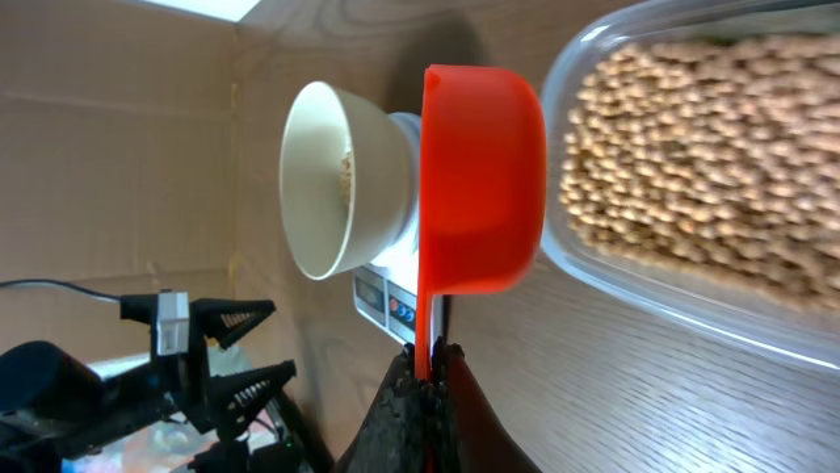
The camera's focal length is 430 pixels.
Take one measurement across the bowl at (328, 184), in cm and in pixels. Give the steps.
Physical span ~ 13.8 cm
Opposite edges: (348, 92), (348, 270)
Span in pixels = 270 - 92 = 178 px
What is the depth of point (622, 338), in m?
0.25
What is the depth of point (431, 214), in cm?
8.7
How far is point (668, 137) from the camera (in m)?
0.18
